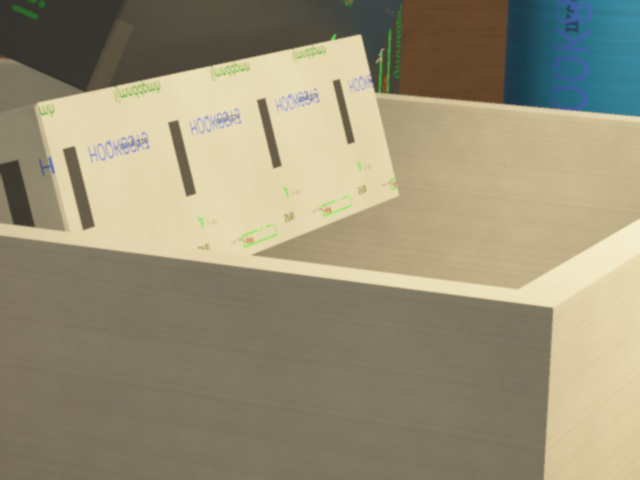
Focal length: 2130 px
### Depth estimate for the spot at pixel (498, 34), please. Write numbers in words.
Four hundred sixty-seven centimetres.

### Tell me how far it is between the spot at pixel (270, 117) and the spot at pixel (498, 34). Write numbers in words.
Four hundred six centimetres.

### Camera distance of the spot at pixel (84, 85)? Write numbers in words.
Fifty-nine centimetres.

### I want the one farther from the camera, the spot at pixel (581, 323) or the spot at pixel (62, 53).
The spot at pixel (62, 53).

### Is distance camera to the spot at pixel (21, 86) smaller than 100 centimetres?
Yes.

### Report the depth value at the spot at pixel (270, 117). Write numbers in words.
Sixty-five centimetres.

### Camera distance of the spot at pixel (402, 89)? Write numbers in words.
Four hundred fifty-four centimetres.

